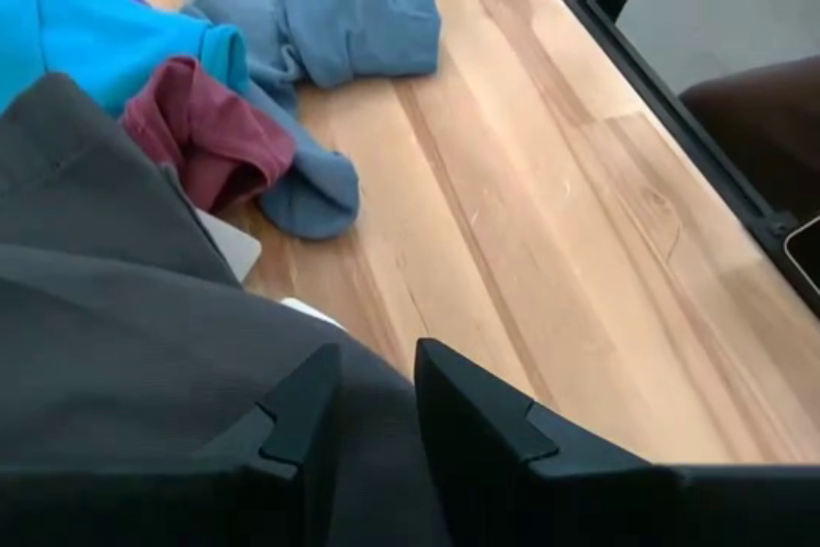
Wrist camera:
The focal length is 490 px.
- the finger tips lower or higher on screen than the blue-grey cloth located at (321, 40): Lower.
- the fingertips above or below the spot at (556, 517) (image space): Above.
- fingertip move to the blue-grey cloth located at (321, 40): 0.022 m to the left, then 0.088 m up, then 0.221 m forward.
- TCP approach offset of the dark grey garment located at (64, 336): 0.021 m.
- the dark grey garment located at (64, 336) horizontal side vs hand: Left.
